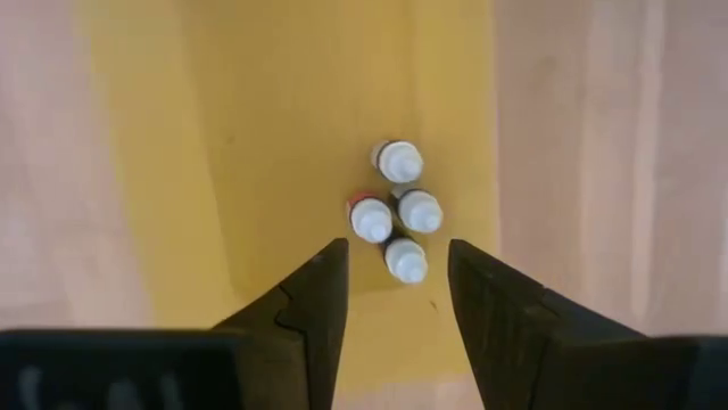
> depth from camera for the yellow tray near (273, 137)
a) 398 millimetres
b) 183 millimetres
b)
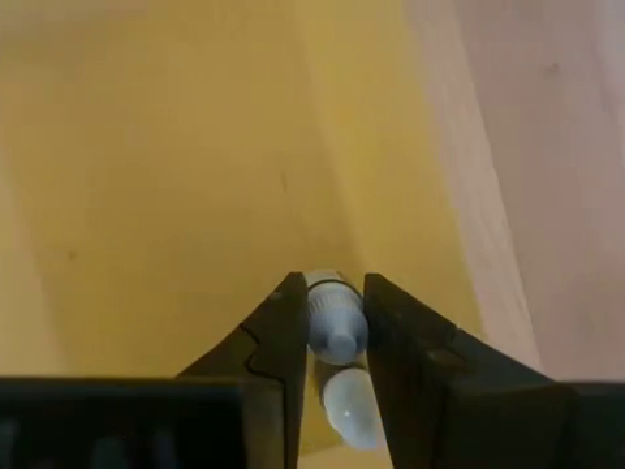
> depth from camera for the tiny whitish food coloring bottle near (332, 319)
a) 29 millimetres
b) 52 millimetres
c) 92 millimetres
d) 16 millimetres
c)
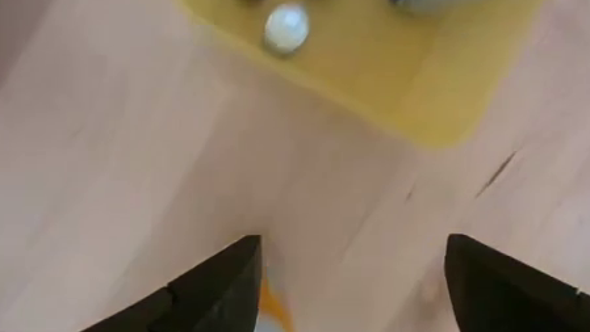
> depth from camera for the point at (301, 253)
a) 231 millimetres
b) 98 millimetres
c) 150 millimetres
a)
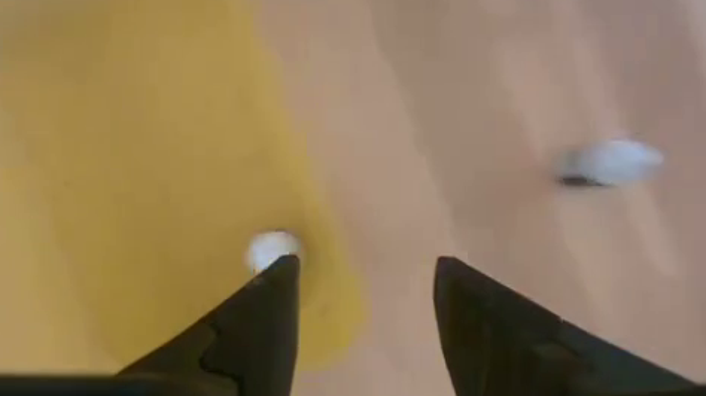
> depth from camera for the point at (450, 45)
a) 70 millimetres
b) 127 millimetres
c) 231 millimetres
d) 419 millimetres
c)
